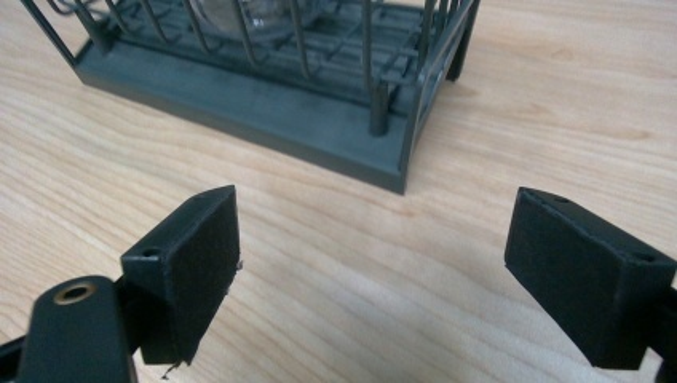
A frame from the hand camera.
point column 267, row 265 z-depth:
0.14 m
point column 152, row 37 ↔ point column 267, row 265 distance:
0.16 m
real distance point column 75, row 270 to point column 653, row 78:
0.31 m
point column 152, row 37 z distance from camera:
0.21 m
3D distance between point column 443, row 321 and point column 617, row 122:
0.15 m
